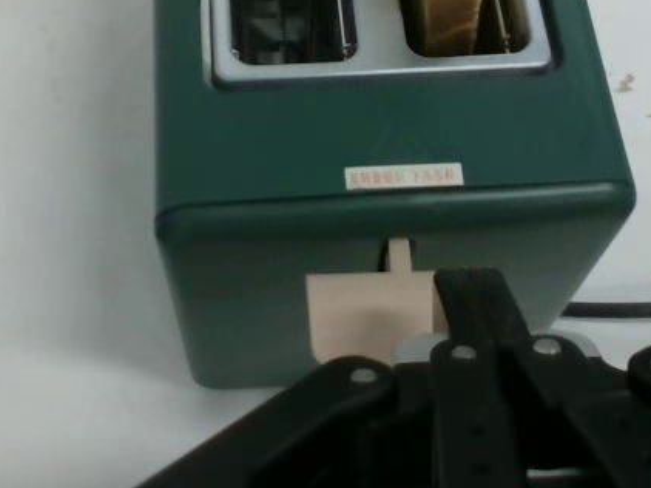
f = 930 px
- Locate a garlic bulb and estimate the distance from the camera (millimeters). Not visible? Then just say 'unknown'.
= unknown
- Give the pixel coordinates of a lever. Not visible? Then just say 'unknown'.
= (355, 315)
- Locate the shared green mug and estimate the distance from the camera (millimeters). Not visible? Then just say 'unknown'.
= unknown
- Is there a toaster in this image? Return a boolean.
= true
